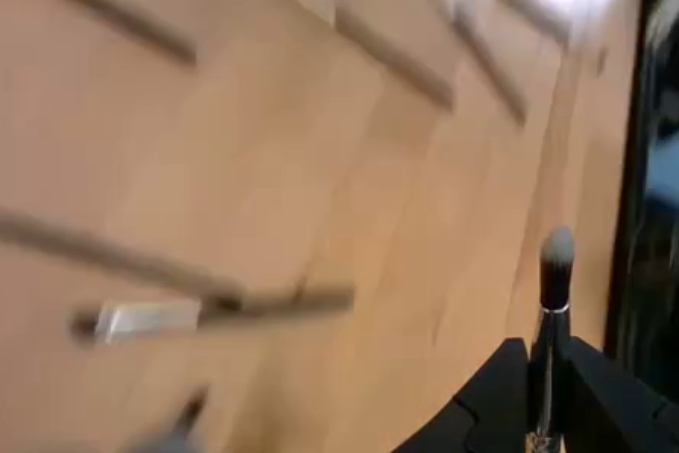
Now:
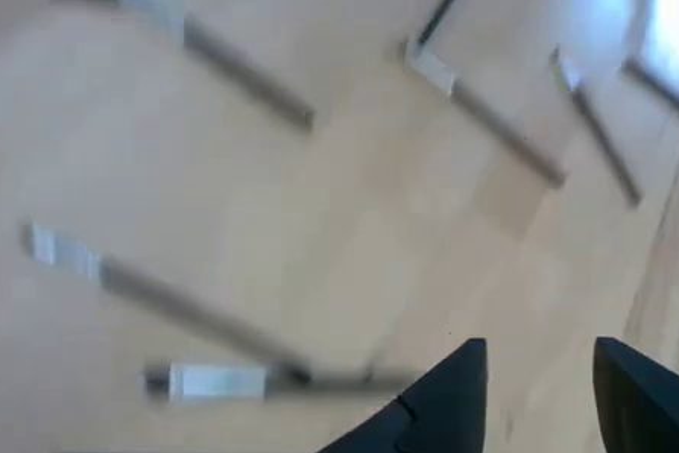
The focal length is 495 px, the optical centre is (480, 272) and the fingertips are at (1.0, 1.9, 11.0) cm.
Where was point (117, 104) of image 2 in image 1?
out of view
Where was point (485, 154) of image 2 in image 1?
[374, 82]
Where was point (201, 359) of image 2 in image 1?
[127, 299]
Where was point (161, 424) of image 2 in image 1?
[94, 363]
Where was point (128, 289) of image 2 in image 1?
[30, 240]
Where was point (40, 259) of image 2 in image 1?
out of view
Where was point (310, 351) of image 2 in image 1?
[237, 280]
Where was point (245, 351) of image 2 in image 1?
[171, 287]
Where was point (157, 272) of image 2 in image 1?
[61, 220]
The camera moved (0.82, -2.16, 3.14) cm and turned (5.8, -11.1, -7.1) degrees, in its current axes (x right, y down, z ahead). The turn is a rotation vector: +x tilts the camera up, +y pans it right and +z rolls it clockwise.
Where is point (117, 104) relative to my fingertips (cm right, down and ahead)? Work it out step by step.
Match in image 1: out of view, so can't triangulate
Depth ≈ 25.5 cm
Right of the camera ≈ -19.0 cm
Down from the camera ≈ -8.8 cm
Offset = (right, down, depth) − fingertips = (-19.0, -8.8, 25.5) − (1.0, 1.9, 11.0) = (-20.0, -10.7, 14.5) cm
Between the fingers? no
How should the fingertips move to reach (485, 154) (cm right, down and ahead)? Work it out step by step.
Match in image 1: (374, 82)
Lens distortion: small
Without the rotation = (374, 82) rotated by (-5.8, 11.1, 7.1) degrees = (493, 135)
Shift in y = 135 − 154 = -19 px
Pixels from centre = 135 − 272 = -137 px
Depth = (focal length × move down − pixels from centre × move ahead) ÷ shift = (495 × (-2.16) − (-137) × 3.14) ÷ (-19) = (-1069.2 − (-430.18)) ÷ (-19) = -639.02 ÷ (-19) = 33.6 cm
Right of the camera = (x − centre x) × depth ÷ focal length = (485 − 480) × 33.6 ÷ 495 = 0.3 cm
Down from the camera = (y − centre y) × depth ÷ focal length = (154 − 272) × 33.6 ÷ 495 = -8.0 cm
Offset = (right, down, depth) − fingertips = (0.3, -8.0, 33.6) − (1.0, 1.9, 11.0) = (-0.7, -9.9, 22.6) cm
Between the fingers? no
